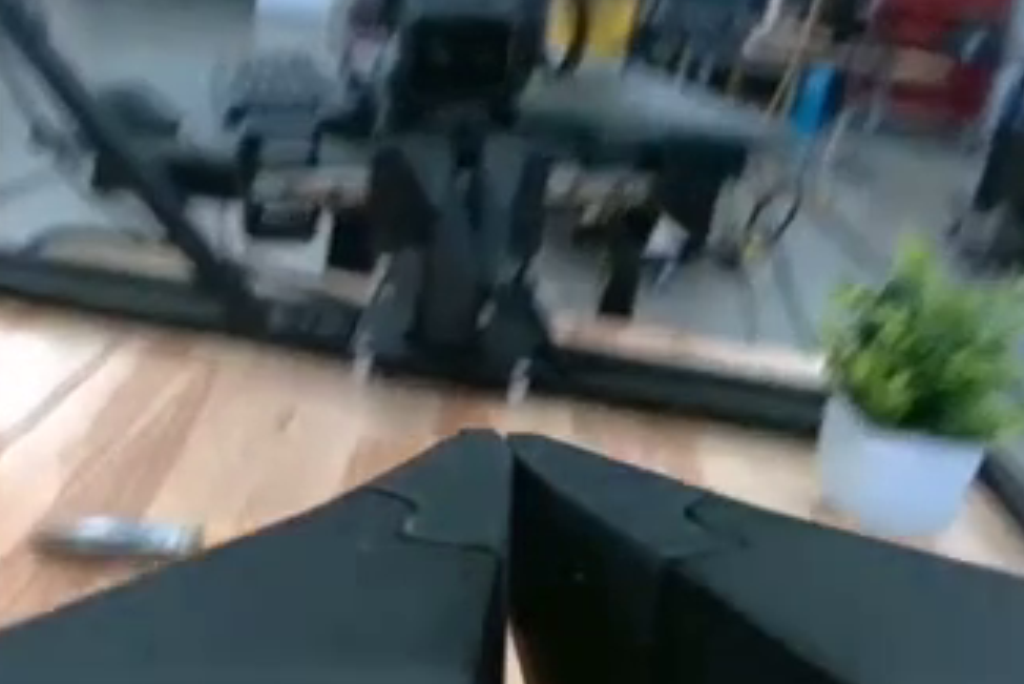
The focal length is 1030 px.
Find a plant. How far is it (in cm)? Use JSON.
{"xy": [927, 329], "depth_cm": 53.6}
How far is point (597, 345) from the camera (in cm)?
77.8
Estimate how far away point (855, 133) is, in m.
4.76
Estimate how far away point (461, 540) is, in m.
0.07
